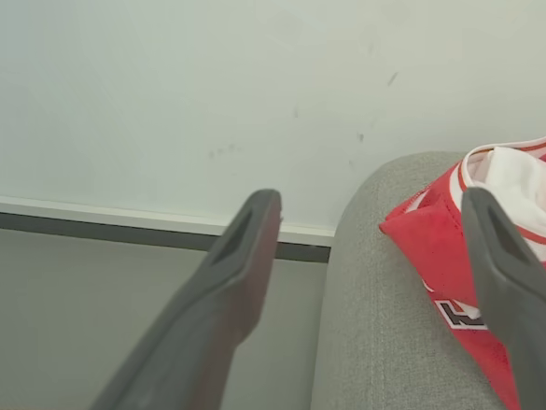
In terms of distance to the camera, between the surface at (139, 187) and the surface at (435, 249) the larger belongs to the surface at (139, 187).
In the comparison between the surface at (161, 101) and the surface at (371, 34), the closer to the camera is the surface at (371, 34).
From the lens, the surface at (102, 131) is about 69.1cm away.
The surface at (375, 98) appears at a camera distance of 56.5cm.
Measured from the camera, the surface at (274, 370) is 63.5cm away.
